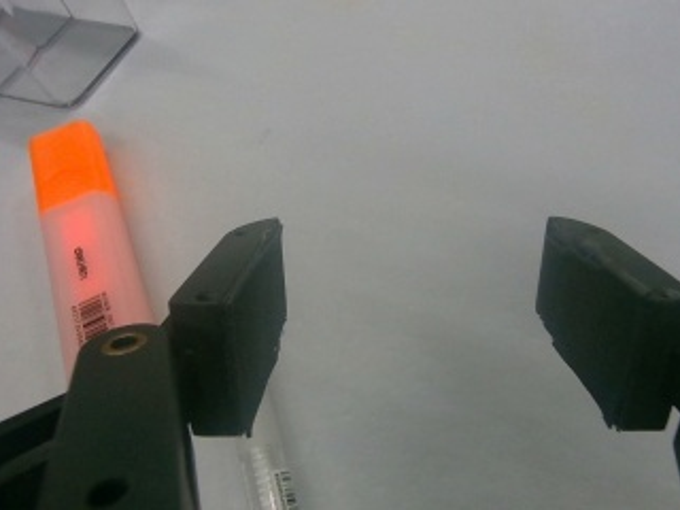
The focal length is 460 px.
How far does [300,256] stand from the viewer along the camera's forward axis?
0.526ft

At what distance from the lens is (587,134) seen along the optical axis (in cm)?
17.2

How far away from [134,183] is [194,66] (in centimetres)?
6.9

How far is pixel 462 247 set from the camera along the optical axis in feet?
0.504

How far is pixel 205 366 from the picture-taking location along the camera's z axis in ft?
0.241

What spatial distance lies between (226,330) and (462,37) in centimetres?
19.2

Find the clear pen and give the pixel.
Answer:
[273, 468]

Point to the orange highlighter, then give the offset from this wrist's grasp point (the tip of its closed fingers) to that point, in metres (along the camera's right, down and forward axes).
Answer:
[83,256], offset (-0.099, -0.006, 0.041)

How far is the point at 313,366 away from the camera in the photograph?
0.459 feet

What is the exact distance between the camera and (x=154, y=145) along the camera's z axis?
196 millimetres

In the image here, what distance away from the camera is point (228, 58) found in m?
0.221

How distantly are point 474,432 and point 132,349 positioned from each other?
0.093m

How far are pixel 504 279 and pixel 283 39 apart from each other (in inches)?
6.18

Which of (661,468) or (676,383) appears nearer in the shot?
(676,383)

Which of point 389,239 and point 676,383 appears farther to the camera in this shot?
point 389,239

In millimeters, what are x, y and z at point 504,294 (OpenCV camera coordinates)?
(53, 13, 143)

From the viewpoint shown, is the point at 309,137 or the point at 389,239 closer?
the point at 389,239

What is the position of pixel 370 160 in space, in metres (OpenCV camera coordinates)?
(0.012, -0.036, 0.178)

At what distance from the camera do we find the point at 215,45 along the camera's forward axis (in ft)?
0.744
